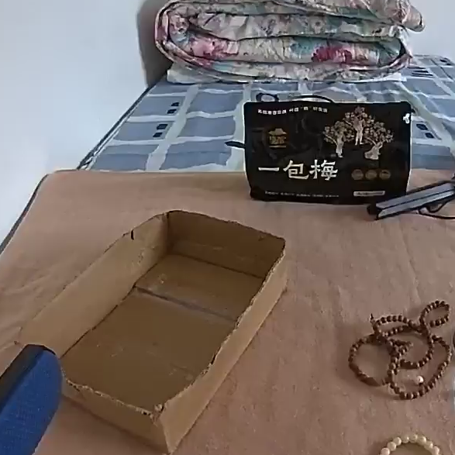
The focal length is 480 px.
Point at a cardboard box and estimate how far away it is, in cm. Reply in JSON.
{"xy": [146, 334], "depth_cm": 47.4}
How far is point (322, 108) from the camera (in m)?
0.65
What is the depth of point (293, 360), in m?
0.45
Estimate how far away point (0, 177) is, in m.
0.63
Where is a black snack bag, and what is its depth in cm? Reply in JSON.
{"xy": [305, 152], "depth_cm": 67.2}
